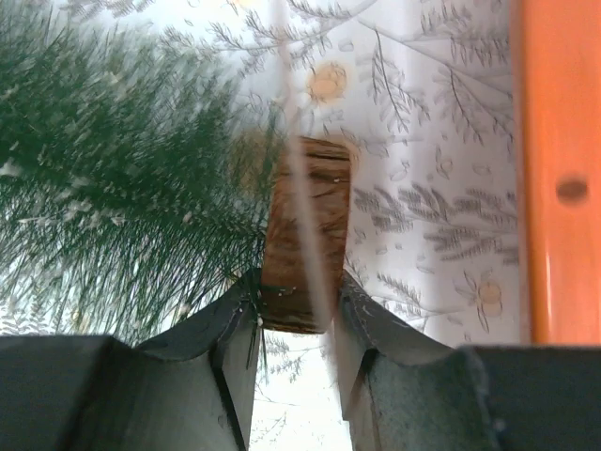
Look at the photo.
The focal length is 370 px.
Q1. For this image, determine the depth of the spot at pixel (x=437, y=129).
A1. 7.1 inches

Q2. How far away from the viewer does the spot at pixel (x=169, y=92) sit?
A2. 8.4 inches

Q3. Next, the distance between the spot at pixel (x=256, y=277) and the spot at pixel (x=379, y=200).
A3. 3.5 inches

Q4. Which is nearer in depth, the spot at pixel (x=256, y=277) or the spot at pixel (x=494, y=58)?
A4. The spot at pixel (x=256, y=277)

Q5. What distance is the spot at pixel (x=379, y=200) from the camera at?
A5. 7.5 inches

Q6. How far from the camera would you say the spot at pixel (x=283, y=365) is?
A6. 8.4 inches

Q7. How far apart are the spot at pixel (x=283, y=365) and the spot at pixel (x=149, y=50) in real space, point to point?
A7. 7.8 inches

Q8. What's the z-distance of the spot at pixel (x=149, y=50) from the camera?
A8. 8.3 inches

